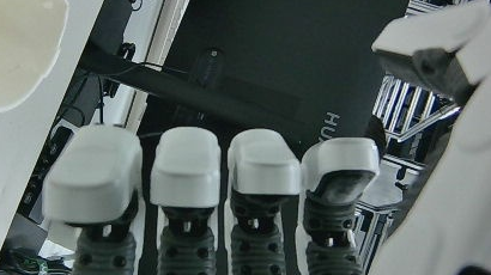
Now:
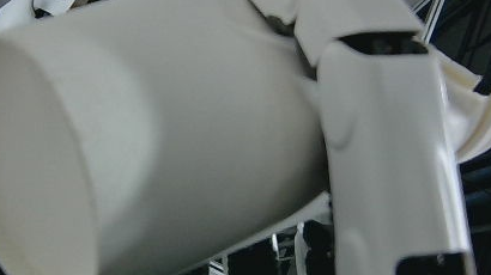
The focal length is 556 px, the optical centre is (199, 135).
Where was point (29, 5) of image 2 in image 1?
out of view
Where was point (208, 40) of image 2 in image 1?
out of view
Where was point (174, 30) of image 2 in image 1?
out of view
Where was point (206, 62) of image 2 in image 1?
out of view
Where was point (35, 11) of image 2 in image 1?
out of view
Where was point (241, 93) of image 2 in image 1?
out of view
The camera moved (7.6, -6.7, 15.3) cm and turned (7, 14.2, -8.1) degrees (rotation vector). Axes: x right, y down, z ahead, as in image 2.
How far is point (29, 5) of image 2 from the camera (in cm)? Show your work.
In image 1: out of view, so can't triangulate
Depth ≈ 99.9 cm
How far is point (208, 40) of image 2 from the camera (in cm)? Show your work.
In image 1: out of view, so can't triangulate
Depth ≈ 9.7 cm
